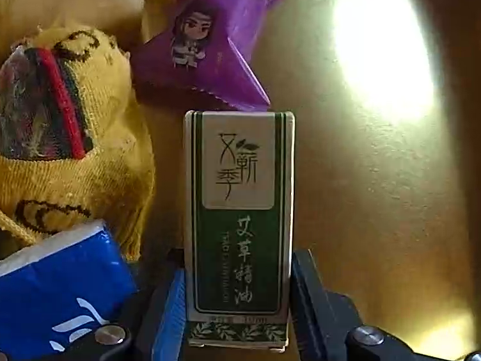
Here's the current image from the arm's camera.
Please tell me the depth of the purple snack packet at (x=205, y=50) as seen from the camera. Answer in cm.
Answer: Depth: 13.0cm.
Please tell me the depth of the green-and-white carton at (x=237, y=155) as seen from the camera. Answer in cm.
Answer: Depth: 11.0cm.
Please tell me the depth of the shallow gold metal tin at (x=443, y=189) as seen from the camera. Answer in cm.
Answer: Depth: 18.4cm.
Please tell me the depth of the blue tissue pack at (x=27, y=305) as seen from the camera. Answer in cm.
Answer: Depth: 9.8cm.
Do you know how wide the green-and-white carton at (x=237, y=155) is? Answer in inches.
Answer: Close to 1.2in.
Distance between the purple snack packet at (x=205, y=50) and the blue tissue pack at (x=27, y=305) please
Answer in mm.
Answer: I'd say 100mm.
